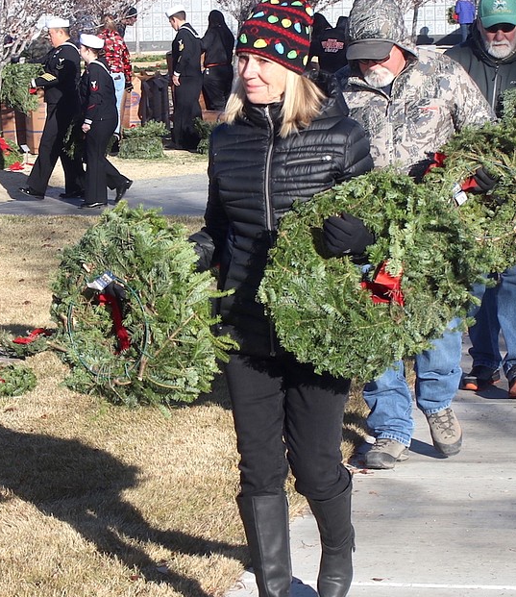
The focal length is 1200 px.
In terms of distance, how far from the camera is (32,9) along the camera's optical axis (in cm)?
1939

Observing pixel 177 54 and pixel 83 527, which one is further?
pixel 177 54

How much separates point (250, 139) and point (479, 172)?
4.54ft

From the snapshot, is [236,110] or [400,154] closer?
[236,110]

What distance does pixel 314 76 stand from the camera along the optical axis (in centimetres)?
424

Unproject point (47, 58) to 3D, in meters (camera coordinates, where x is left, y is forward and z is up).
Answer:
(2.72, 15.53, 3.10)

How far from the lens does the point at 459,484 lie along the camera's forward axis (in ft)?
18.5

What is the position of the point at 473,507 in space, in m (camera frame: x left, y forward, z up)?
(-0.96, 5.31, -0.93)

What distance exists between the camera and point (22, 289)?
10290mm

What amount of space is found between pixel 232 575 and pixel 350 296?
1.42m

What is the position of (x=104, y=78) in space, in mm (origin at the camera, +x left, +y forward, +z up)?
(1806, 14124, 2585)

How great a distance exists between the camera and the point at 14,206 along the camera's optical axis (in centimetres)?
1513

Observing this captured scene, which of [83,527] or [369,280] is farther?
[83,527]

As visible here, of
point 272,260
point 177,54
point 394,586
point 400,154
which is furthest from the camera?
point 177,54

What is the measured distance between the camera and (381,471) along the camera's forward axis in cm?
586

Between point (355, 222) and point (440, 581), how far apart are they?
62.4 inches

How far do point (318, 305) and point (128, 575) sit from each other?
149 centimetres

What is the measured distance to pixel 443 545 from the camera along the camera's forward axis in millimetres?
4877

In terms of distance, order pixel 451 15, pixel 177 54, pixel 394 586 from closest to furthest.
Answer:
pixel 394 586 < pixel 177 54 < pixel 451 15

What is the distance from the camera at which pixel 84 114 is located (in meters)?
14.6

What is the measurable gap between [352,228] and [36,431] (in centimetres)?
342

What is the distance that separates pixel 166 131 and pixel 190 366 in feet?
59.1

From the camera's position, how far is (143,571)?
4.61 metres
